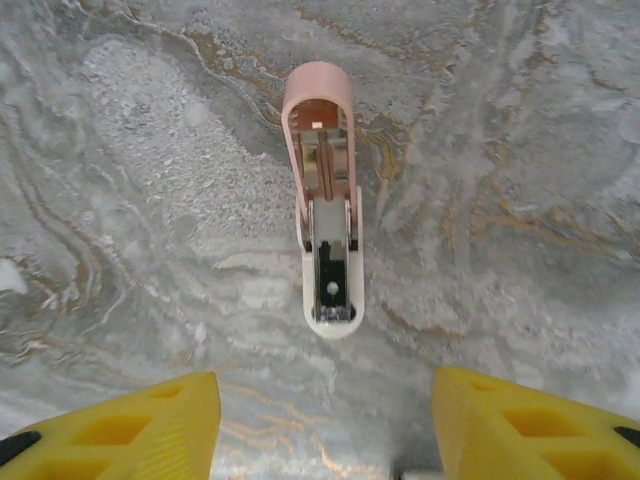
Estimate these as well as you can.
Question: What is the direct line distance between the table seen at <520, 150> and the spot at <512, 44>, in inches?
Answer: about 1.9 inches

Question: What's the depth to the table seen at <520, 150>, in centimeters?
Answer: about 17.6 centimeters

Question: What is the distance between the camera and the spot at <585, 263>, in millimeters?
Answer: about 172 millimeters

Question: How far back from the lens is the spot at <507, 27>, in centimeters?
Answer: about 17.7 centimeters

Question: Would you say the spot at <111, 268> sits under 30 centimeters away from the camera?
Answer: yes

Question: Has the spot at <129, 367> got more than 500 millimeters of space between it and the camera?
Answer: no

